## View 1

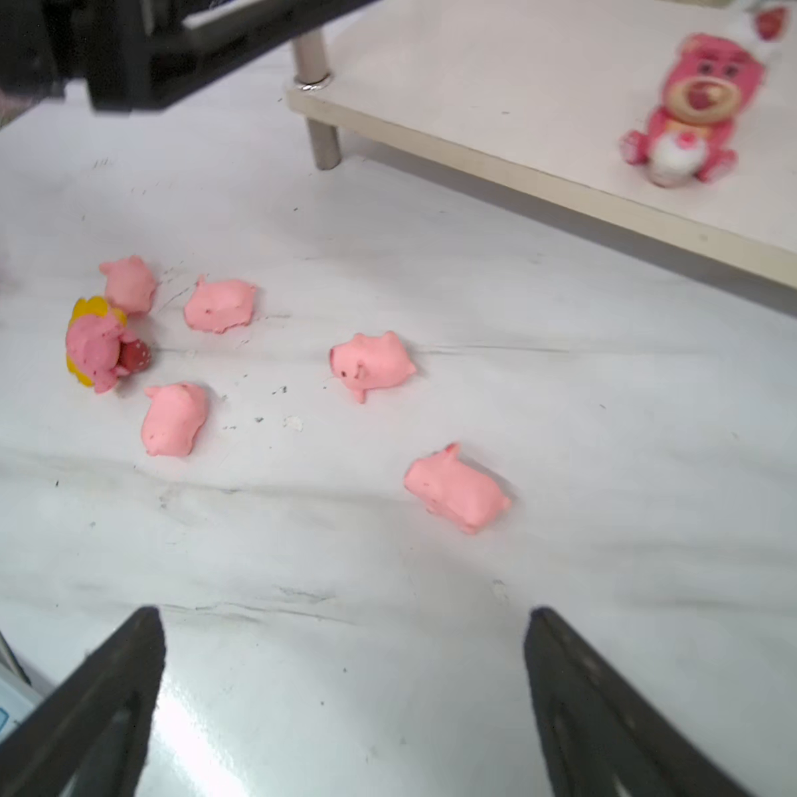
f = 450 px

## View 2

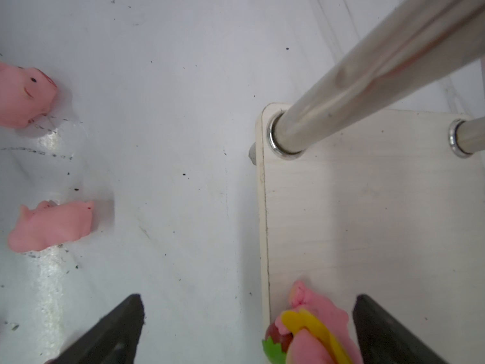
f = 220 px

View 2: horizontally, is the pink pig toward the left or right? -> left
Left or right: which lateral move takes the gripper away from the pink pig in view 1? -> right
